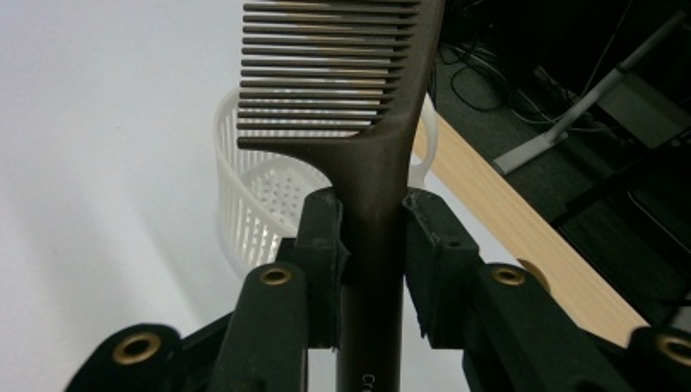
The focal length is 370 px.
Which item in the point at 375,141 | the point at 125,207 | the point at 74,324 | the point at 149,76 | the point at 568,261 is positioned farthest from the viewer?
the point at 568,261

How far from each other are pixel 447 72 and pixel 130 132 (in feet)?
5.17

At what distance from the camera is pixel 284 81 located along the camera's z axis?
93mm

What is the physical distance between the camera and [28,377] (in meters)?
0.20

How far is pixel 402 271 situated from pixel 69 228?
0.810 ft

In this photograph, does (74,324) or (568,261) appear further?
(568,261)

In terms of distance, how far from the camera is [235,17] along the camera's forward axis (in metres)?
0.41

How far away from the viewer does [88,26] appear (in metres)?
0.35

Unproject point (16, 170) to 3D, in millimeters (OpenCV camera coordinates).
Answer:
(-230, -18, 254)

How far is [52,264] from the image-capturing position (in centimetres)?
22.9

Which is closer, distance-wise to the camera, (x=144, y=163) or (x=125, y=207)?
(x=125, y=207)

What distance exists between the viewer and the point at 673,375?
54 mm

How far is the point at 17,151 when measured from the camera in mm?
262

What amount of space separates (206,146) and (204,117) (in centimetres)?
3.3

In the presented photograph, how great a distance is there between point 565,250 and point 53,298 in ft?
1.43

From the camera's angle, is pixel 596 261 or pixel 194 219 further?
pixel 596 261

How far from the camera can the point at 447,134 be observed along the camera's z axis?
0.43 meters

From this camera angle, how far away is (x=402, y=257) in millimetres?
96

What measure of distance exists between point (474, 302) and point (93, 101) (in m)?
0.34

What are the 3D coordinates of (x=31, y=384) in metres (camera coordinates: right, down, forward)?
(-0.167, 0.100, 0.194)

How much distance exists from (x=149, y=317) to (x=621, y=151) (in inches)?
78.68

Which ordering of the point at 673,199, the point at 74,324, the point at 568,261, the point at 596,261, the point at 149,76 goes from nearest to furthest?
the point at 74,324, the point at 149,76, the point at 568,261, the point at 673,199, the point at 596,261

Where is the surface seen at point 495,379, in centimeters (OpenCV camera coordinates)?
(2.6, 3.2, 6.5)
